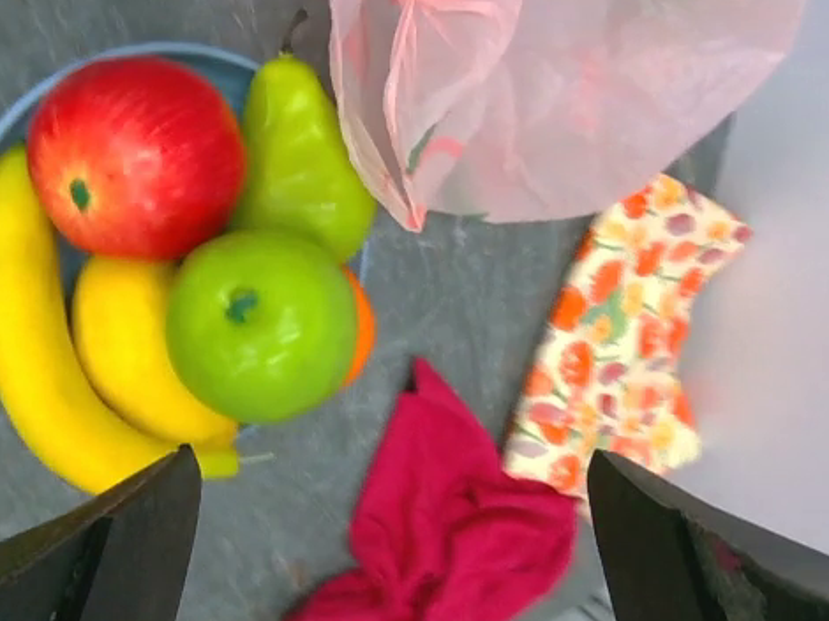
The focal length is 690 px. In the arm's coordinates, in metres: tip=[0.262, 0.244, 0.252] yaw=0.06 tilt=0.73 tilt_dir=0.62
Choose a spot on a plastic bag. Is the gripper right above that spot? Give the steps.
Plastic bag: at (473, 62)
Spot straight below the gripper: (136, 264)
Error right in the image: about 0.139 m
Error up in the image: about 0.066 m
Image right, in the arm's axes = (cos(yaw), sin(yaw)) = (cos(0.06), sin(0.06)) = (0.998, 0.060)
Image up, in the arm's axes = (-sin(yaw), cos(yaw)) = (-0.060, 0.998)
Move = error right * image right + error up * image up = 0.139 * (0.998, 0.060) + 0.066 * (-0.060, 0.998) = (0.135, 0.074) m
New position = tip + move = (0.262, 0.244) + (0.135, 0.074) = (0.397, 0.318) m
Length of the move = sqrt(0.135^2 + 0.074^2) = 0.154 m
Lined up (within 0.02 m)? 0.154 >= 0.02, so no
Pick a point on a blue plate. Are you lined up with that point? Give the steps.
Blue plate: at (231, 71)
Spot straight below the gripper: (136, 264)
Error right in the image: about 0.069 m
Error up in the image: about 0.062 m
Image right, in the arm's axes = (cos(yaw), sin(yaw)) = (cos(0.06), sin(0.06)) = (0.998, 0.060)
Image up, in the arm's axes = (-sin(yaw), cos(yaw)) = (-0.060, 0.998)
Move = error right * image right + error up * image up = 0.069 * (0.998, 0.060) + 0.062 * (-0.060, 0.998) = (0.065, 0.066) m
New position = tip + move = (0.262, 0.244) + (0.065, 0.066) = (0.327, 0.310) m
Length of the move = sqrt(0.065^2 + 0.066^2) = 0.093 m
Lined up (within 0.02 m)? 0.093 >= 0.02, so no
